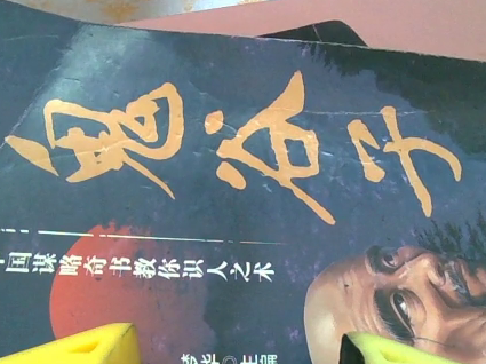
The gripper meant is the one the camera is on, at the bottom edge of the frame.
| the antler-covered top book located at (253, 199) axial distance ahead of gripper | 2.1 in |
